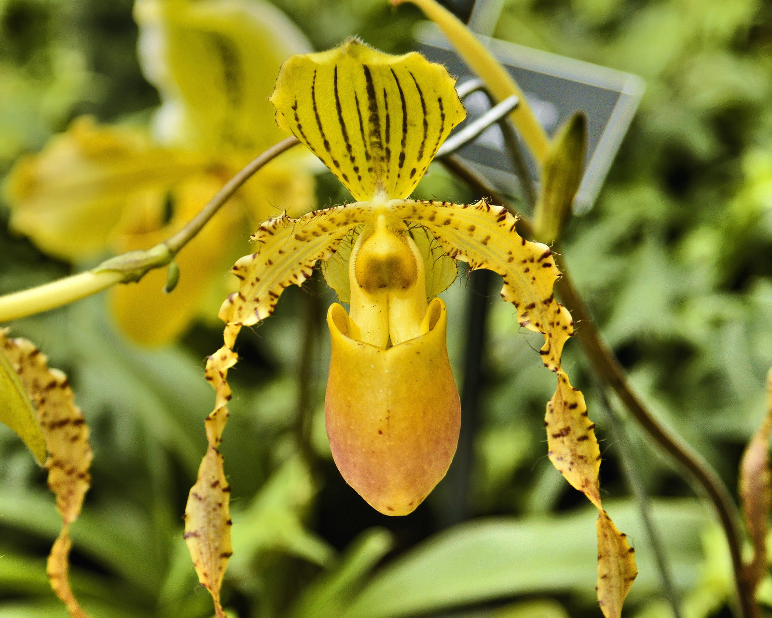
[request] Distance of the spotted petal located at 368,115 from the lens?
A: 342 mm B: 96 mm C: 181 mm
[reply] C: 181 mm
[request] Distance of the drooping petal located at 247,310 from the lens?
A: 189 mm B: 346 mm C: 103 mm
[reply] A: 189 mm
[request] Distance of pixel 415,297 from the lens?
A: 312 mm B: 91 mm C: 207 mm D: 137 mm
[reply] C: 207 mm
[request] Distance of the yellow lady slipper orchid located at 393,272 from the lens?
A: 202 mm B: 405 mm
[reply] A: 202 mm
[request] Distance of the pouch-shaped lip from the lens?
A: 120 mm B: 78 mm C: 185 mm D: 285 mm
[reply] C: 185 mm
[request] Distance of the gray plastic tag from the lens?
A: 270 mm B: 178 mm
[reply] A: 270 mm
